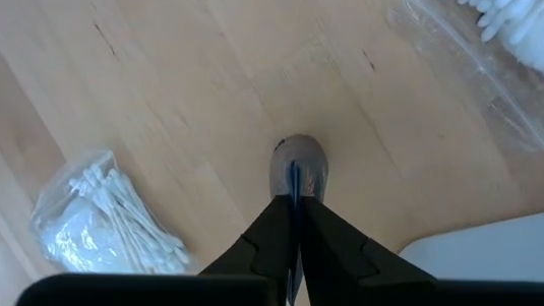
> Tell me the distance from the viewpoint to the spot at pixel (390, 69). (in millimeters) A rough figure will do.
It's 169 millimetres away.
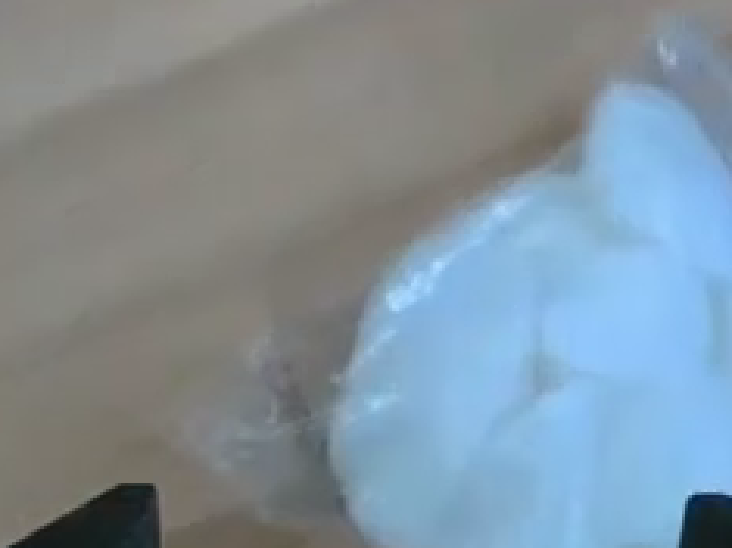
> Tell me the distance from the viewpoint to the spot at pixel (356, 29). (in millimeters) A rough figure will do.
It's 167 millimetres away.
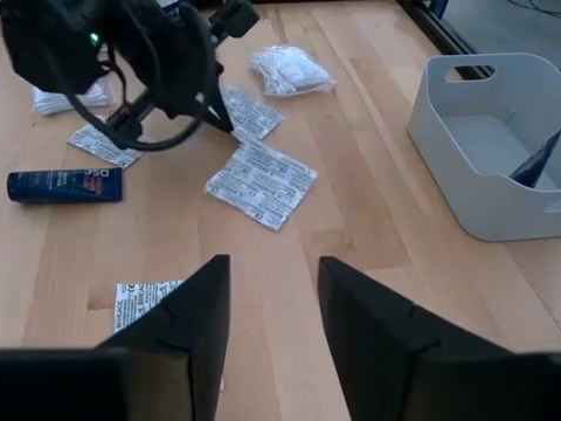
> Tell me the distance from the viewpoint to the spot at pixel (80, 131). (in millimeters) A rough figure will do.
It's 419 millimetres away.
